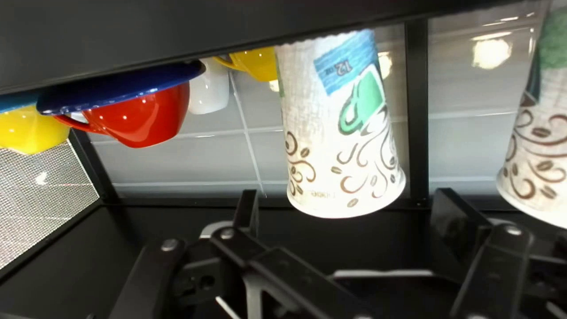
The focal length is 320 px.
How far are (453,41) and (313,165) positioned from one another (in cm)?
31.4

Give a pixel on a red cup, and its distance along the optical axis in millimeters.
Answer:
(141, 115), 251 millimeters

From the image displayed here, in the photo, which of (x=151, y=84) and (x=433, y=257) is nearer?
(x=151, y=84)

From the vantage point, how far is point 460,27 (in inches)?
15.50

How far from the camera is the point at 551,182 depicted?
0.165 meters

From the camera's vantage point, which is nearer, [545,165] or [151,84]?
[545,165]

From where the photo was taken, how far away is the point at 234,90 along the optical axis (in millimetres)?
528

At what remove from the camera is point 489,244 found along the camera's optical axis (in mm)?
100

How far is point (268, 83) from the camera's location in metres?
0.503

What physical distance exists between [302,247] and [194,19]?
14.92 inches

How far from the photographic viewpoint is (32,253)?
0.558 meters

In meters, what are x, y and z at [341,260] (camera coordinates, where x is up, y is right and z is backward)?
(-0.130, 0.074, -0.428)

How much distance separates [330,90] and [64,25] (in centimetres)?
13.6

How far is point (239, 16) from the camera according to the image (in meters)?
0.130

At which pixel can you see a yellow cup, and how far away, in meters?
[31, 128], 0.324 meters

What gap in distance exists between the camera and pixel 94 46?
15.6 cm

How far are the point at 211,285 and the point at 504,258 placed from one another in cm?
9.3

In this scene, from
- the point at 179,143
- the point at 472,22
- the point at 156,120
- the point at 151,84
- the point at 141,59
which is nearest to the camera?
the point at 141,59

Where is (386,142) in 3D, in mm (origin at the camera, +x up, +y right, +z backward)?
(12, 64, -206)
